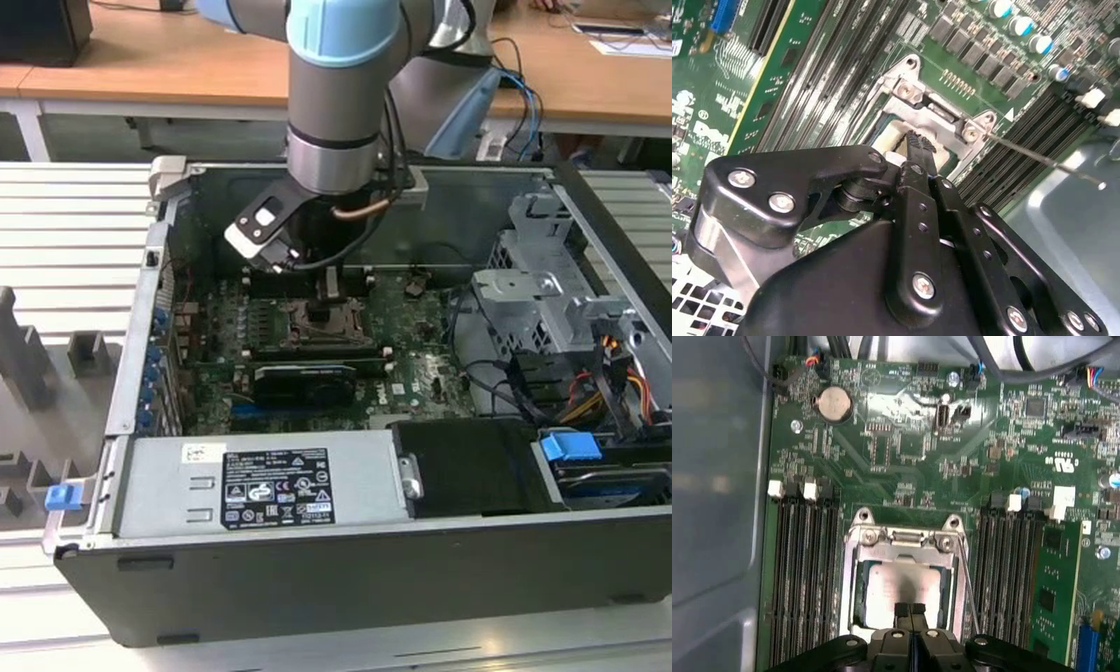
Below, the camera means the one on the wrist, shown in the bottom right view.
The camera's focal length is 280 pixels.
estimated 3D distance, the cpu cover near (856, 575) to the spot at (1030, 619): 4.3 inches
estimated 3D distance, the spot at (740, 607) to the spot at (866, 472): 4.3 inches
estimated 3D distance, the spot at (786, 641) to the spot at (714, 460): 4.6 inches
